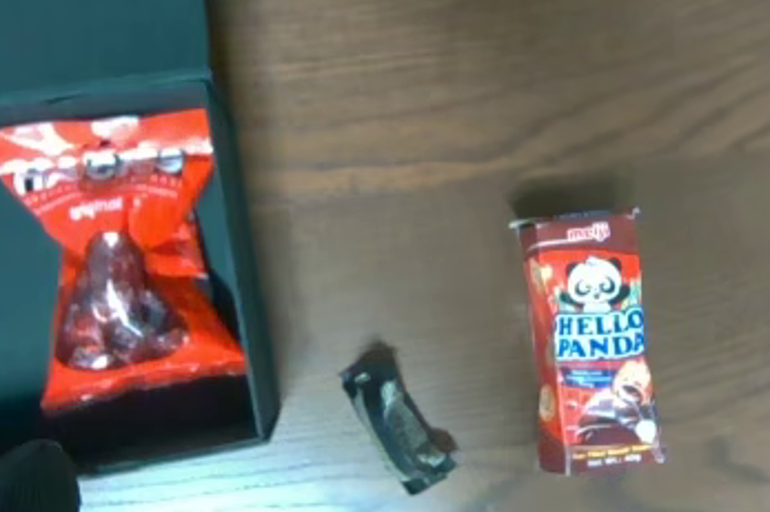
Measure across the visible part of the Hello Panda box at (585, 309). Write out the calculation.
True size ~ 14.3 cm
Edge pixels: (575, 213), (603, 471)
Size in the image = sqrt((603 - 575)**2 + (471 - 213)**2) = 260 px
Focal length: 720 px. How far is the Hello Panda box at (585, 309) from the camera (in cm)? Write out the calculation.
Distance = focal length * true size / size in the image = 720 * 14.3 / 260 = 39.6 cm
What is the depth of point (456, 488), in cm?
43.0
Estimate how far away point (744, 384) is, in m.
0.457
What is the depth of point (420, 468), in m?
0.415
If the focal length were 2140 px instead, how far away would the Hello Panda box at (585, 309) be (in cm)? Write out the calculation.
Distance = focal length * true size / size in the image = 2140 * 14.3 / 260 = 117.7 cm
